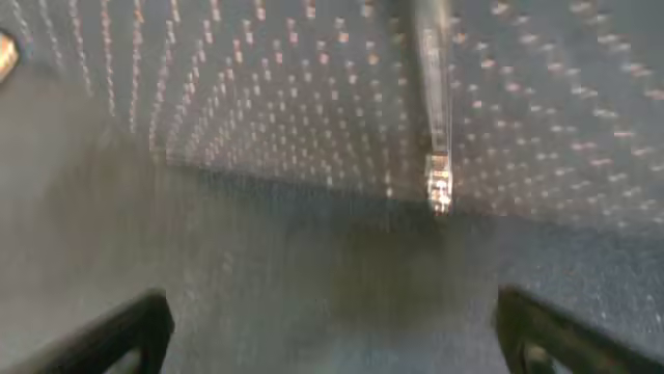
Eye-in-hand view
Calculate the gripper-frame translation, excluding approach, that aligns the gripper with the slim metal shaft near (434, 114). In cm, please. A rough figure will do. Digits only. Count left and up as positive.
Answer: -5, 3
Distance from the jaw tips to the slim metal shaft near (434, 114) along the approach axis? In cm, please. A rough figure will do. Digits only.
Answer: 11
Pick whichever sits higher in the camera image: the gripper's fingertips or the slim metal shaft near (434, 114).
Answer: the slim metal shaft near (434, 114)
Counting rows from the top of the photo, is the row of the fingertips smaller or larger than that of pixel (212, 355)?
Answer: smaller
